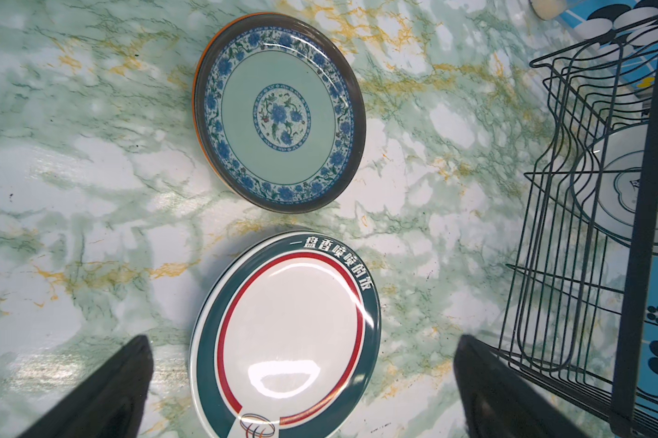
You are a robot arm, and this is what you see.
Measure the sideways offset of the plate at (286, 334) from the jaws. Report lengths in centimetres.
Left 0.9 centimeters.
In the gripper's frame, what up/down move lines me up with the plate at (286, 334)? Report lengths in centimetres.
Down 16.8 centimeters.
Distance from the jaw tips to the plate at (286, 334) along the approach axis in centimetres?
13.5 centimeters.
